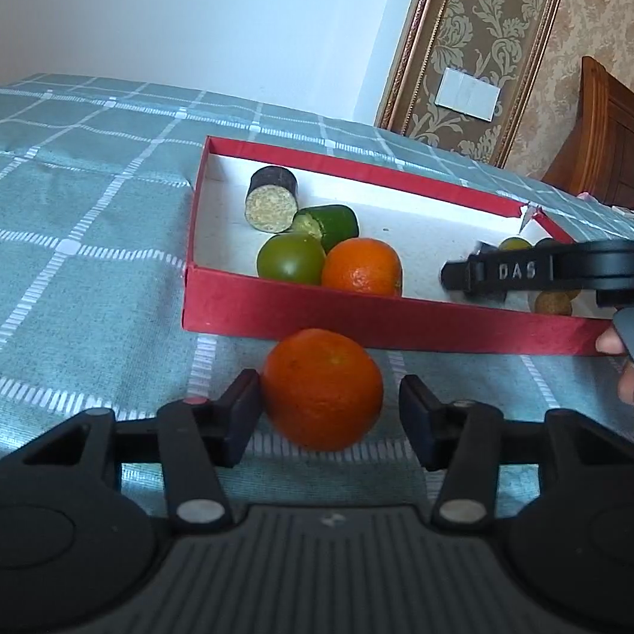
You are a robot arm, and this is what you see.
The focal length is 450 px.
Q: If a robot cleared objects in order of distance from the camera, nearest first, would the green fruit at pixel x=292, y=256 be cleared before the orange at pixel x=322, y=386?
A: no
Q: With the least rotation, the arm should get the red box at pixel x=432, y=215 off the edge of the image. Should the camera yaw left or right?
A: left
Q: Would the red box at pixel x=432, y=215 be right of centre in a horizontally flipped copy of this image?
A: no
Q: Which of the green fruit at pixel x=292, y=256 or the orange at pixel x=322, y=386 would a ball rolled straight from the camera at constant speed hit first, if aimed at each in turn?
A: the orange
